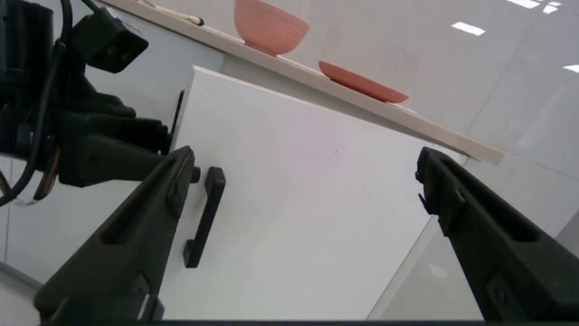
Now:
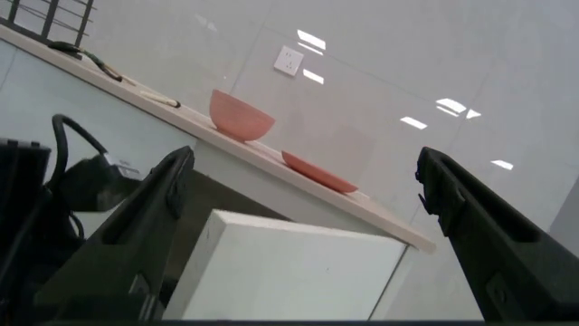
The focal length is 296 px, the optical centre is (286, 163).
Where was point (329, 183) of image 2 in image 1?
[374, 93]
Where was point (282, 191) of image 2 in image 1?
[321, 105]
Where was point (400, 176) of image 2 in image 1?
[451, 89]
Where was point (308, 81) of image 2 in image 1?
out of view
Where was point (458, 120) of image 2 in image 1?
[531, 15]
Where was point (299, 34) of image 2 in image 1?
out of view
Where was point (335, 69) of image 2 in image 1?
out of view
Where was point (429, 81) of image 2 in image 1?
out of view
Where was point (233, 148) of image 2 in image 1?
[264, 59]
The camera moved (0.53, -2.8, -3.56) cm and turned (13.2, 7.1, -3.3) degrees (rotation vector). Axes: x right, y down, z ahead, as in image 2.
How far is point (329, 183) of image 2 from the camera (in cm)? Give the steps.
Same point in image 1: (374, 93)
Lens distortion: small
Without the rotation = (374, 93) rotated by (-13.2, -7.1, 3.3) degrees = (335, 167)
Disparity in y = 167 − 183 = -16 px
Pixels from centre = 167 − 163 = 4 px
Depth = (focal length × move down − pixels from centre × move ahead) / disparity = (296 × (-2.8) − 4 × (-3.56)) / (-16) = (-828.8 − (-14.24)) / (-16) = -814.56 / (-16) = 50.9 cm
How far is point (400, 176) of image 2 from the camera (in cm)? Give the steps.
Same point in image 1: (451, 89)
Lens distortion: small
Without the rotation = (451, 89) rotated by (-13.2, -7.1, 3.3) degrees = (404, 169)
Disparity in y = 169 − 176 = -7 px, too small to triangulate
Depth ≈ 103.9 cm
